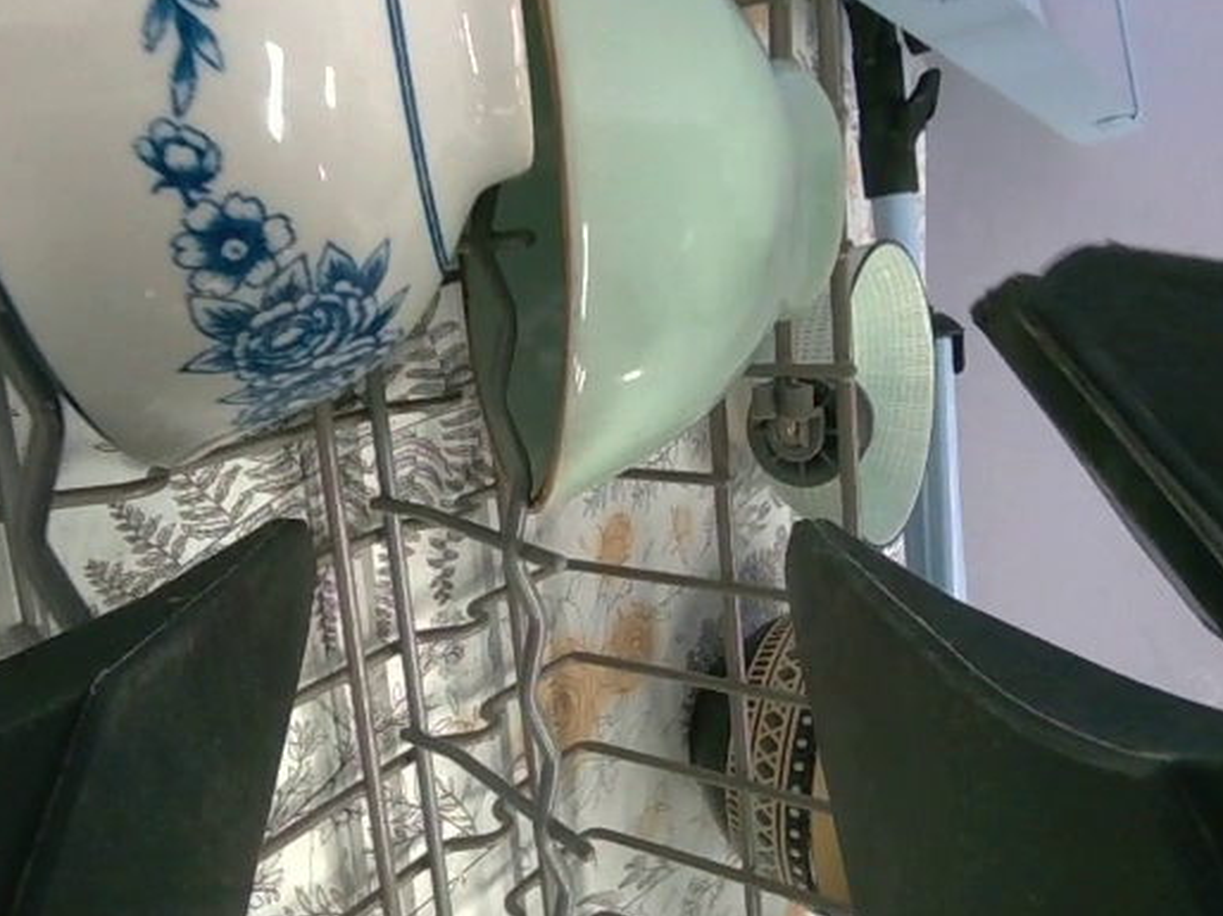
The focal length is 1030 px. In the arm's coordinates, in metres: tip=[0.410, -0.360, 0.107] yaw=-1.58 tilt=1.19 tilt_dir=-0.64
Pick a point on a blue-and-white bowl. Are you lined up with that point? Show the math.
Blue-and-white bowl: pixel (210, 3)
Spot straight below the gripper: (169, 488)
Error right in the image ≈ -0.060 m (measured in the arm's xy plane; from this camera angle, the point appears right of the landing spot)
Error up in the image ≈ 0.058 m
Image right, in the arm's axes = (cos(yaw), sin(yaw)) = (cos(-1.58), sin(-1.58)) = (-0.009, -1.000)
Image up, in the arm's axes = (-sin(yaw), cos(yaw)) = (1.000, -0.009)
Move = error right × image right + error up × image up = -0.060 × (-0.009, -1.000) + 0.058 × (1.000, -0.009) = (0.059, 0.059) m
Goal = tip + move = (0.410, -0.360) + (0.059, 0.059) = (0.469, -0.301) m
Length of the move = √(0.059² + 0.059²) = 0.083 m
Lined up (within 0.02 m)? 0.083 ≥ 0.02, so no
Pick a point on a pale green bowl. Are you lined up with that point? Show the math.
Pale green bowl: pixel (672, 212)
Spot straight below the gripper: (169, 488)
Error right in the image ≈ 0.019 m
Error up in the image ≈ 0.048 m
Image right, in the arm's axes = (cos(yaw), sin(yaw)) = (cos(-1.58), sin(-1.58)) = (-0.009, -1.000)
Image up, in the arm's axes = (-sin(yaw), cos(yaw)) = (1.000, -0.009)
Move = error right × image right + error up × image up = 0.019 × (-0.009, -1.000) + 0.048 × (1.000, -0.009) = (0.048, -0.019) m
Goal = tip + move = (0.410, -0.360) + (0.048, -0.019) = (0.458, -0.379) m
Length of the move = √(0.048² + (-0.019)²) = 0.052 m
Lined up (within 0.02 m)? 0.052 ≥ 0.02, so no
